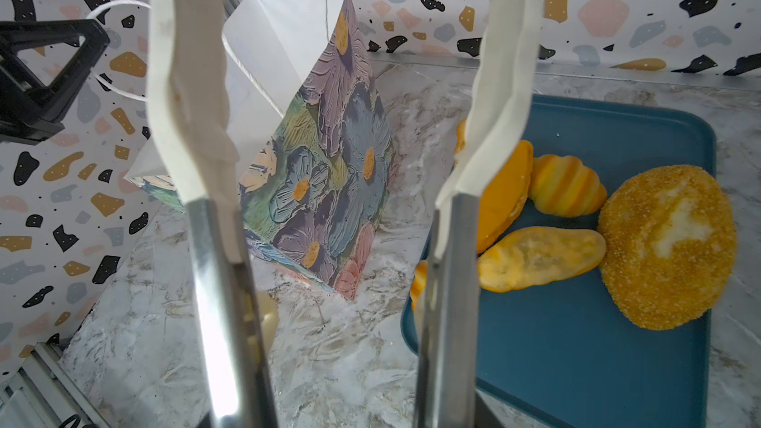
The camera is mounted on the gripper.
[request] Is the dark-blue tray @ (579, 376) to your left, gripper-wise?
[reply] no
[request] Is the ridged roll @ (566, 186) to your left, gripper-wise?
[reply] no
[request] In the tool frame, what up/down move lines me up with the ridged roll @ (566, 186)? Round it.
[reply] down by 5 centimeters
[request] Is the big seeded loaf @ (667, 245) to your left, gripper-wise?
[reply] no
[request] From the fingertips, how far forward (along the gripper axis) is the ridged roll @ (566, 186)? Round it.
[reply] approximately 25 centimeters
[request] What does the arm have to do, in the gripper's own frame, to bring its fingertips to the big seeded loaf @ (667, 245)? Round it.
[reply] right by 30 centimeters / down by 7 centimeters / forward by 17 centimeters
